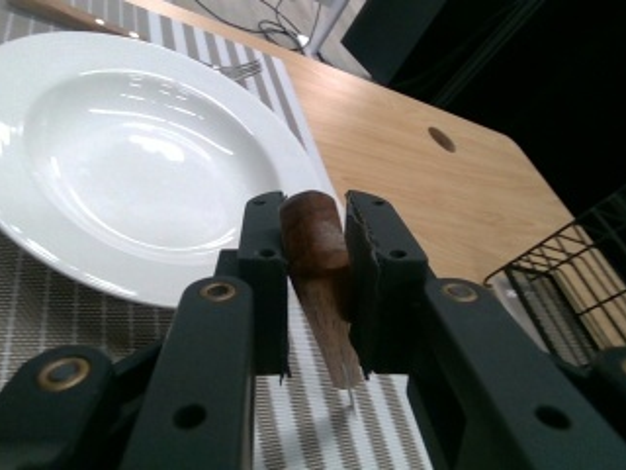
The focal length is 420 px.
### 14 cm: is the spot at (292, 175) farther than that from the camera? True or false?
True

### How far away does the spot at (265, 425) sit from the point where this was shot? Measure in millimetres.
211 mm

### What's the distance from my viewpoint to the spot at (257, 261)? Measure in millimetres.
82 mm

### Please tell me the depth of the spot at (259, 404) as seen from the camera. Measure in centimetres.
21.6 cm

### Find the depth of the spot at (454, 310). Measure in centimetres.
7.2 cm

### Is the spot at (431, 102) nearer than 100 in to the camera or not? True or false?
True

